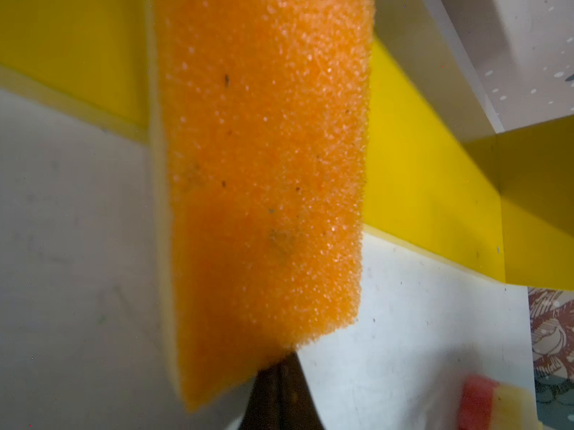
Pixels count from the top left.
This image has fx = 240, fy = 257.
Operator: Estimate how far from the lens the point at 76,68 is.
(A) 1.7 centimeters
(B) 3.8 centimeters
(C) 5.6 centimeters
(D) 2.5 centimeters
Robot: C
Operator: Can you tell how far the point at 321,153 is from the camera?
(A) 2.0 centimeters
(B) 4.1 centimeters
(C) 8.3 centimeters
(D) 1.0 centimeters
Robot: C
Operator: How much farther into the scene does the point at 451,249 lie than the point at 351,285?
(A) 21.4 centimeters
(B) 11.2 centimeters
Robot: B
